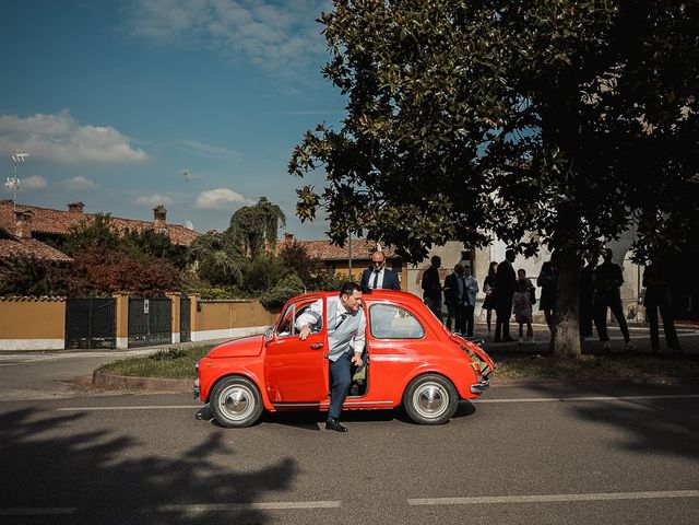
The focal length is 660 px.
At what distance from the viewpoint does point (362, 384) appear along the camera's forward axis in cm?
763

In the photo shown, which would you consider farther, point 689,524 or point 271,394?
point 271,394

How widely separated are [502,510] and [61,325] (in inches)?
858

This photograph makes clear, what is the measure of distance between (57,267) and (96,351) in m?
6.40

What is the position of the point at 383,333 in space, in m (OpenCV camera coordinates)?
(0.40, 0.82, 7.68)

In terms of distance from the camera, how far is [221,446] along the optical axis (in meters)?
6.64

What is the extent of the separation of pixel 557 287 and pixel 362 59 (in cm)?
583

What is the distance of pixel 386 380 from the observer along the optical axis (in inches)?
295

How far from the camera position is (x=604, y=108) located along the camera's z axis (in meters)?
12.1

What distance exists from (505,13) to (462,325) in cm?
763

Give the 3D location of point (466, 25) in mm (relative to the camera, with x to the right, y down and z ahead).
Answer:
(2029, -4087, 11359)

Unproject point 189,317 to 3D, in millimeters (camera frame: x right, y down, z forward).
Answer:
(-6622, 2283, 27203)

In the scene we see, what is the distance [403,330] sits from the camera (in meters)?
7.68

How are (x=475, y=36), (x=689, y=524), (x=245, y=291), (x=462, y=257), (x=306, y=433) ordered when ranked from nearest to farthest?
(x=689, y=524), (x=306, y=433), (x=475, y=36), (x=245, y=291), (x=462, y=257)

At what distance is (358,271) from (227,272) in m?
25.8

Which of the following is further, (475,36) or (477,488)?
(475,36)

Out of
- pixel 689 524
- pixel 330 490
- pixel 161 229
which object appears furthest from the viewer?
pixel 161 229

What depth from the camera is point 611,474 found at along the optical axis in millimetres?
5473

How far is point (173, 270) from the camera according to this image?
107 ft

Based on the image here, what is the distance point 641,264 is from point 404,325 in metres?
6.22

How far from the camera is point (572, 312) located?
12633 millimetres

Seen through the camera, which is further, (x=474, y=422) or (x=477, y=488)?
(x=474, y=422)

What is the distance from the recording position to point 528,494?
16.2 feet
